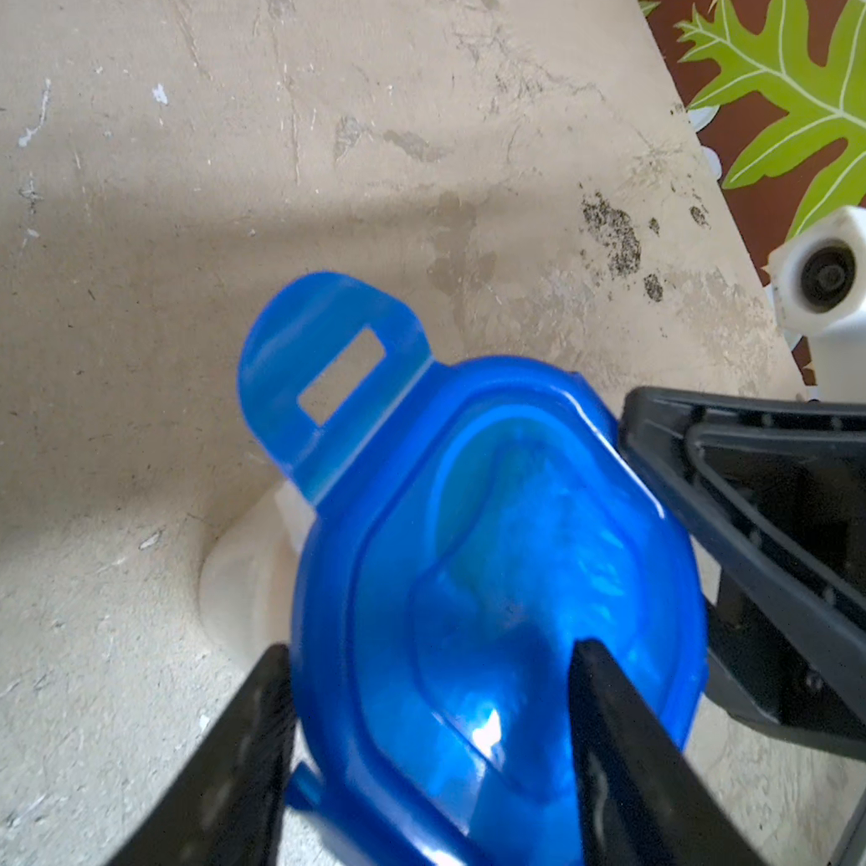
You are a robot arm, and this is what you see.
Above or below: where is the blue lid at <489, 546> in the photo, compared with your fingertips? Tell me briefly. In the photo, the blue lid at <489, 546> is above the fingertips.
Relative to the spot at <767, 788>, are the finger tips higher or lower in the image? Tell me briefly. The finger tips are higher in the image.
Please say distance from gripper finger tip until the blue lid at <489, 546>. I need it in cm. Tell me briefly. 2cm from the fingertips.
